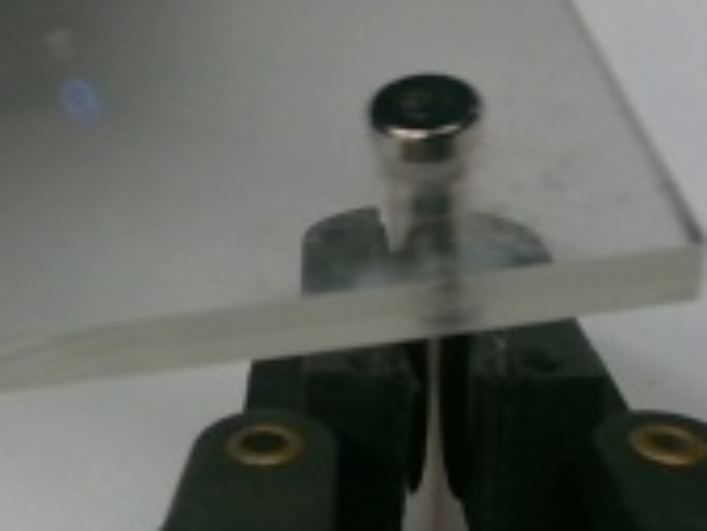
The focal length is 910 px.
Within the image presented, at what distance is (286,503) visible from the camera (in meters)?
0.063

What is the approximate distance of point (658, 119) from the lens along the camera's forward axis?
0.152 metres

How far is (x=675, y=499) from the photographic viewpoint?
0.209 ft

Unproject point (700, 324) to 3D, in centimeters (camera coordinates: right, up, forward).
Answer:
(4.8, -0.8, 12.8)

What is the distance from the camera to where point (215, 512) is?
6.3 centimetres

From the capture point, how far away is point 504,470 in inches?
2.89

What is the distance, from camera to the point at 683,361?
0.413 feet

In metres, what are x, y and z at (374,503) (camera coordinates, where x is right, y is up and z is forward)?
(0.002, -0.020, 0.075)

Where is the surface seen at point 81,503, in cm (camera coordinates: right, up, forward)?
(-3.6, -3.2, 12.1)

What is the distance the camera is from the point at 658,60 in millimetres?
161

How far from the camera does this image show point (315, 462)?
0.067 m

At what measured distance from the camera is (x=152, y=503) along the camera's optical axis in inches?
4.75
